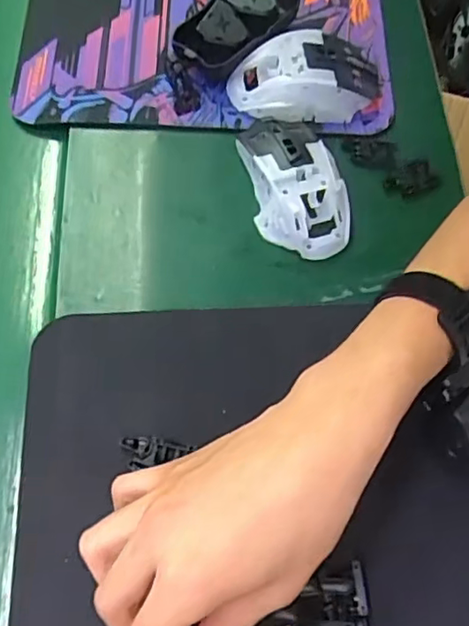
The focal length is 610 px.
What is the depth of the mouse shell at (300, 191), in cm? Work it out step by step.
Opposite edges: (280, 123), (314, 261)
Real size ≈ 10.1 cm
Apparent size = √((314 - 280)² + (261 - 123)²) = 142 px
Distance = focal length · real size / apparent size = 610 · 10.1 / 142 = 43.4 cm
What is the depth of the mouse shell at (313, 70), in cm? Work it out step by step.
Opposite edges: (227, 80), (381, 80)
Real size ≈ 11.9 cm
Apparent size = 381 - 227 = 154 px
Distance = focal length · real size / apparent size = 610 · 11.9 / 154 = 47.1 cm
